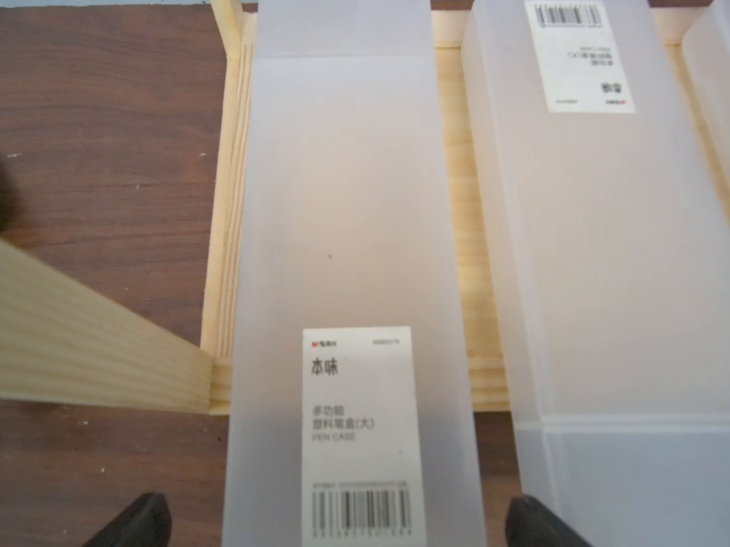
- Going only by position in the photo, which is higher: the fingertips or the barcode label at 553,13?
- The barcode label at 553,13.
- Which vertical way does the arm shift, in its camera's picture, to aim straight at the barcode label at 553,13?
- Up.
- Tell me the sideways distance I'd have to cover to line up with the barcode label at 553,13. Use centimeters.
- Right: 8.8cm.
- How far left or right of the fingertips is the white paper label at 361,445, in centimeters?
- Right: 0.6cm.
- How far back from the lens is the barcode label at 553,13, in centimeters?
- 14.0cm.
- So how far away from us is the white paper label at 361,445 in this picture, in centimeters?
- 9.2cm.
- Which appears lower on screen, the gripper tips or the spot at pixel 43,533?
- The spot at pixel 43,533.
